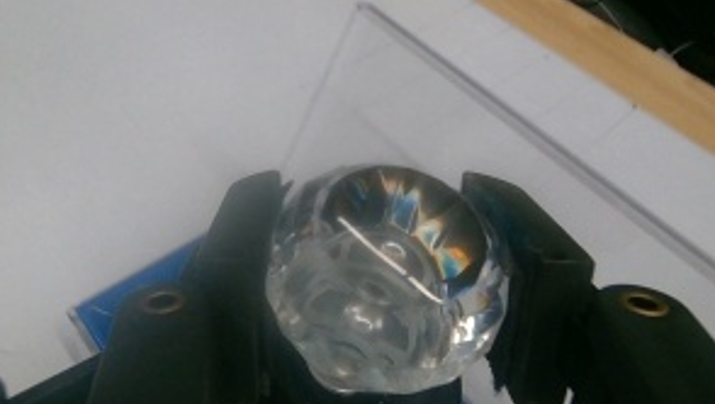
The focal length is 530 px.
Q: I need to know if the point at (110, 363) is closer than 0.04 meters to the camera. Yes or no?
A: No.
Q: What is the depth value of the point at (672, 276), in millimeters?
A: 241 millimeters.
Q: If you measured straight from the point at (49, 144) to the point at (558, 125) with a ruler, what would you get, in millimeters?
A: 254 millimeters.
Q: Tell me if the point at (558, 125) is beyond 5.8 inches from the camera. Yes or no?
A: Yes.
